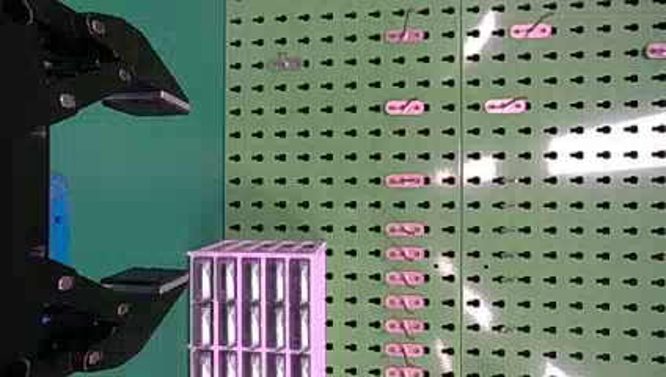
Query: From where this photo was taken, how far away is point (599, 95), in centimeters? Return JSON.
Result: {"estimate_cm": 65.4}
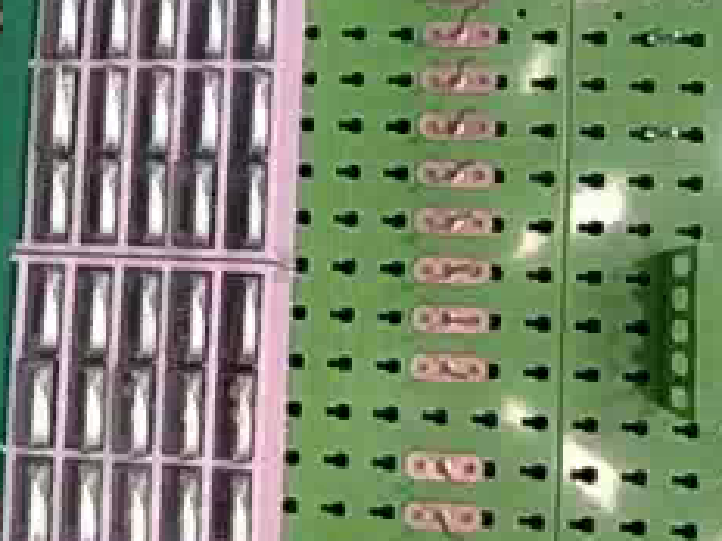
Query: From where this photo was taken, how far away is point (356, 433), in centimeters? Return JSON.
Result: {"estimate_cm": 68.6}
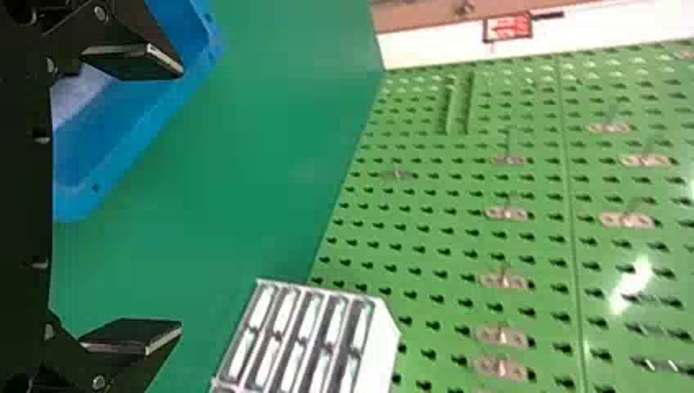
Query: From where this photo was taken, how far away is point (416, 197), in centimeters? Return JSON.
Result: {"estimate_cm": 79.9}
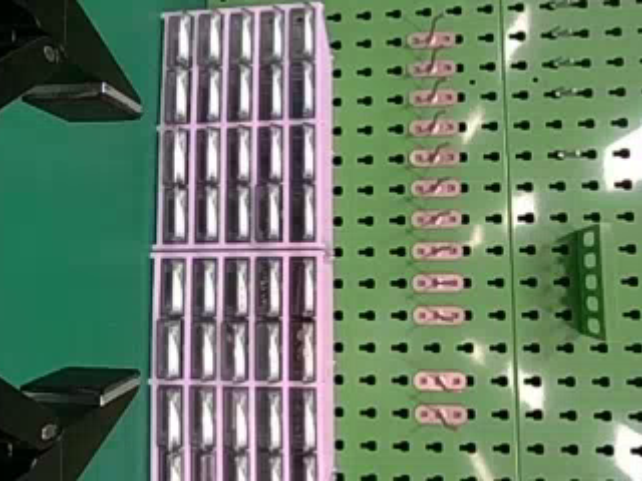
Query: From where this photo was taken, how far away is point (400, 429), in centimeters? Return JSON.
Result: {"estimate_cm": 64.7}
